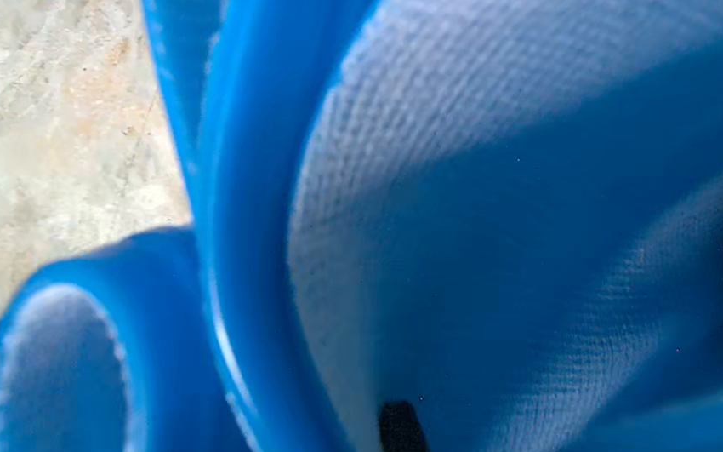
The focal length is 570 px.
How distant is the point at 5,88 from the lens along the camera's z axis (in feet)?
1.671

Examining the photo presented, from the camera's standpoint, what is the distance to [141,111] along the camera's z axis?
0.436m

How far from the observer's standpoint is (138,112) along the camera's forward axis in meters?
0.437

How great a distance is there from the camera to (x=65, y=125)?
0.478 m

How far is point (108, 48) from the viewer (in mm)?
443

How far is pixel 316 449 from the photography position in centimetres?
7.4

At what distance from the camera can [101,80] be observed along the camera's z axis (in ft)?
1.482

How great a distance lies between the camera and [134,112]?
43.9 cm

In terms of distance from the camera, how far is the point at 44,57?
480 mm
